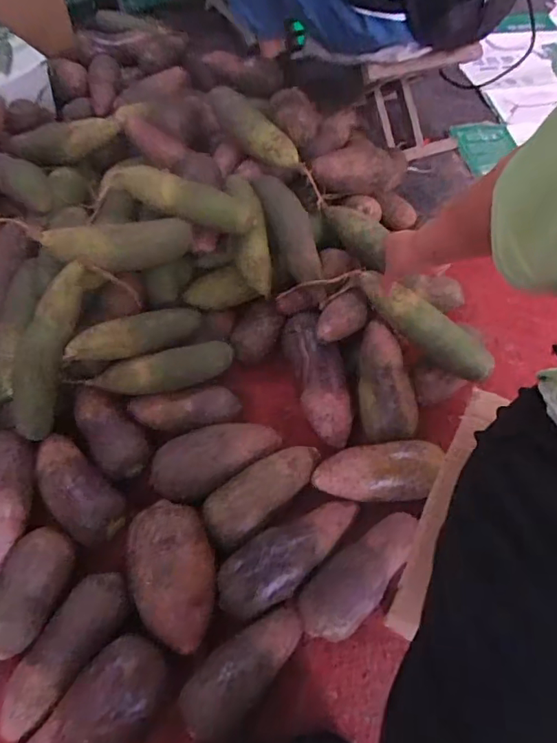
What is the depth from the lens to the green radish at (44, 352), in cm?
61.2
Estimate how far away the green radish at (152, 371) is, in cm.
66.1
